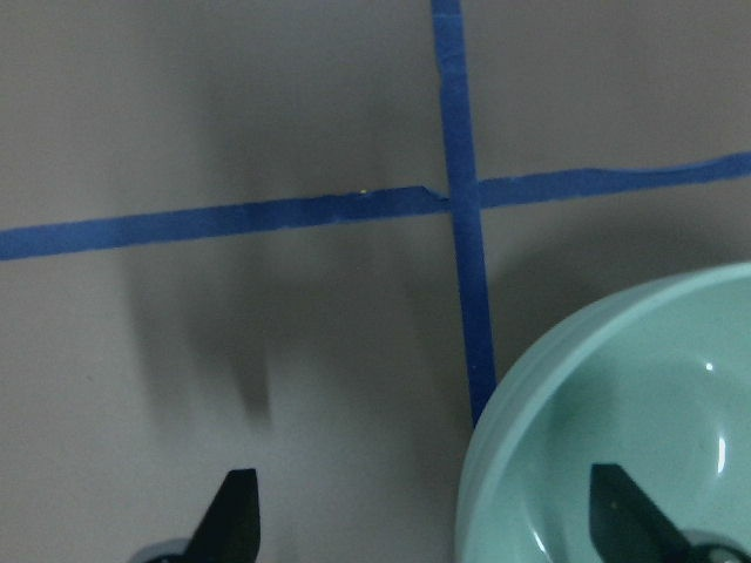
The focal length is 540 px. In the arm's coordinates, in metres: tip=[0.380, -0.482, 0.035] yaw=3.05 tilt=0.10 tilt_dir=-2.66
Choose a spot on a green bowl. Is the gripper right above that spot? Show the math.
Green bowl: at (637, 384)
Spot straight below the gripper: (407, 441)
Gap right in the image ~ 0.076 m
Gap up in the image ~ 0.021 m
Image right, in the arm's axes = (cos(yaw), sin(yaw)) = (cos(3.05), sin(3.05)) = (-0.996, 0.091)
Image up, in the arm's axes = (-sin(yaw), cos(yaw)) = (-0.091, -0.996)
Move = gap right * image right + gap up * image up = 0.076 * (-0.996, 0.091) + 0.021 * (-0.091, -0.996) = (-0.078, -0.014) m
New position = tip + move = (0.380, -0.482) + (-0.078, -0.014) = (0.302, -0.496) m
Length of the move = sqrt((-0.078)**2 + (-0.014)**2) = 0.079 m
Lined up (within 0.02 m)? 0.079 >= 0.02, so no
